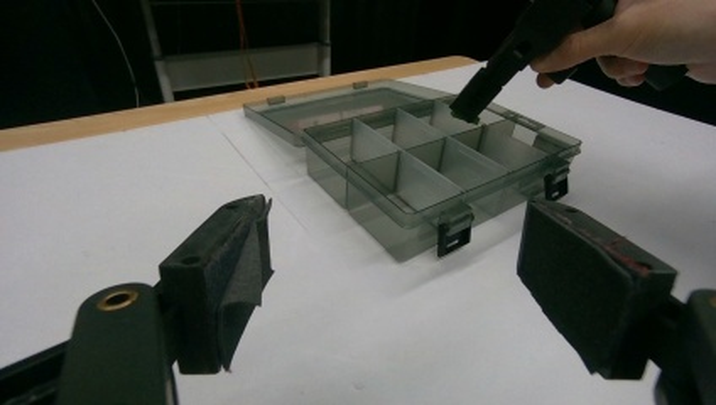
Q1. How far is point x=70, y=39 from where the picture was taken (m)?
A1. 1.273m.

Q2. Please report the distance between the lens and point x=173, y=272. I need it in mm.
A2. 65mm.

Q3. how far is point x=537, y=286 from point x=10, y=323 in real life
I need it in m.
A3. 0.247m.

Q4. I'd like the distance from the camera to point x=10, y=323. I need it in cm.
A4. 18.8cm.

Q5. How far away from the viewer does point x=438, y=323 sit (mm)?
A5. 204mm.

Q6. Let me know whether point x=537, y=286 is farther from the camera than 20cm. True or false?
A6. False.

